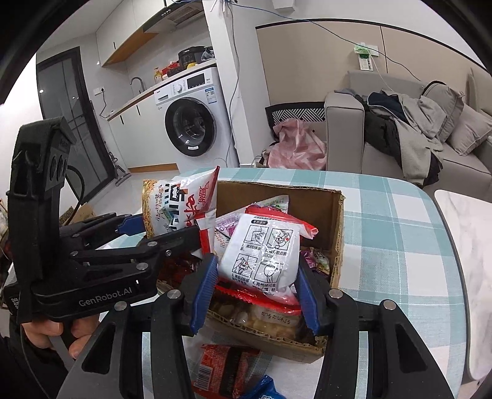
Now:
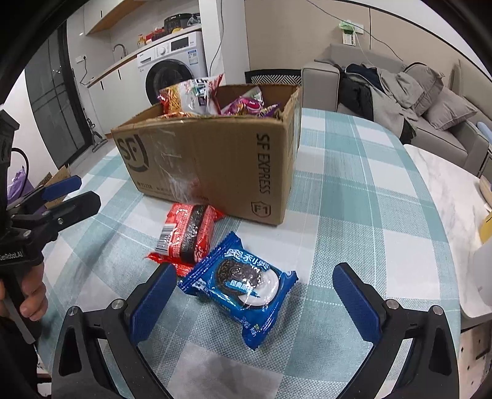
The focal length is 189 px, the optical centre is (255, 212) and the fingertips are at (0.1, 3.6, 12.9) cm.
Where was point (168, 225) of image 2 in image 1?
[205, 368]
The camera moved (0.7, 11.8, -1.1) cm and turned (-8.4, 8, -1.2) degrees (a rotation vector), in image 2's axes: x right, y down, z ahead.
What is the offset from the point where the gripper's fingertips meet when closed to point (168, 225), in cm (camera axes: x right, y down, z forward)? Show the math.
Match in image 1: (205, 368)
Lens distortion: too large to triangulate
Estimated depth: about 15.5 cm
Right of the camera: about -7.7 cm
Down from the camera: about 1.2 cm
From the fingertips = (right, down, depth) - fingertips = (-7.7, 1.2, 15.5) - (0.1, 3.6, 12.9) = (-7.8, -2.4, 2.6) cm
Between the fingers? no
